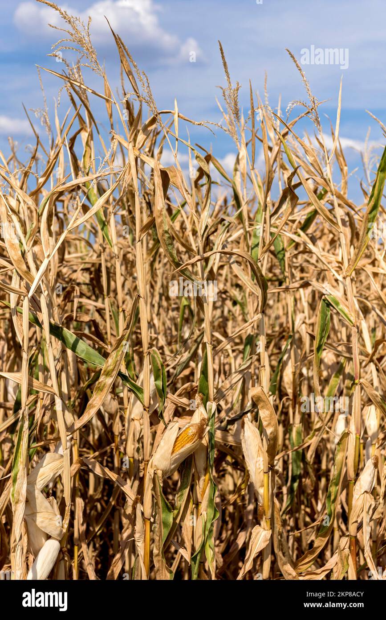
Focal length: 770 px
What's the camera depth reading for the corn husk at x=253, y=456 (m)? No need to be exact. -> 2.1 meters.
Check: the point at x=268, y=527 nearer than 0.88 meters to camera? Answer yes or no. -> No.
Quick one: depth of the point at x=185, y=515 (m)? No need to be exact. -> 2.1 meters.
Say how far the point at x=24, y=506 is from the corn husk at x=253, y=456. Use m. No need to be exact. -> 0.6 meters.
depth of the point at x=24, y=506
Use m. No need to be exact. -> 1.9 meters.
